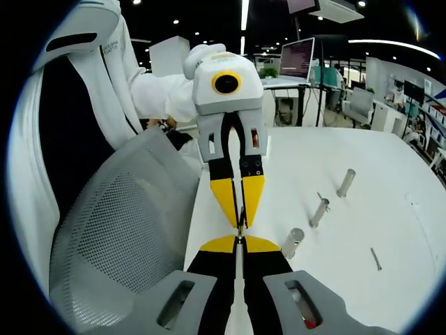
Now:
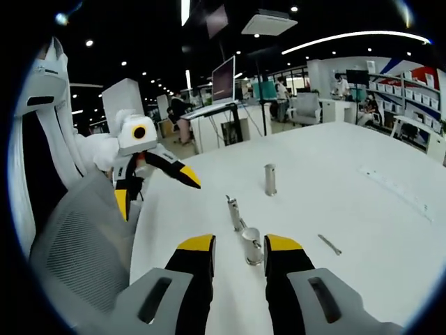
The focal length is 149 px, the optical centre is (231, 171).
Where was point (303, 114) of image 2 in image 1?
[355, 109]
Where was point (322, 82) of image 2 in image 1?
[378, 83]
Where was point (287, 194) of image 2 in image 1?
[353, 200]
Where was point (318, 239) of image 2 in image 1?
[369, 252]
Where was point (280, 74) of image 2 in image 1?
[337, 61]
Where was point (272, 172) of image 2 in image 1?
[352, 177]
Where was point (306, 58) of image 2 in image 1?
[366, 53]
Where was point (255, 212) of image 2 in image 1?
[327, 212]
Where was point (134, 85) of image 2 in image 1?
[185, 43]
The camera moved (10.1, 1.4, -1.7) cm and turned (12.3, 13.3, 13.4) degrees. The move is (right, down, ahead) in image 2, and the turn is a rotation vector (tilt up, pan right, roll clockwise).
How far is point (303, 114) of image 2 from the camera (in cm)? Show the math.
Match in image 1: (355, 109)
Lens distortion: too large to triangulate
Depth ≈ 244.7 cm
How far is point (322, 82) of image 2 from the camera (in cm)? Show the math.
Match in image 1: (378, 83)
Lens distortion: too large to triangulate
Depth ≈ 379.5 cm
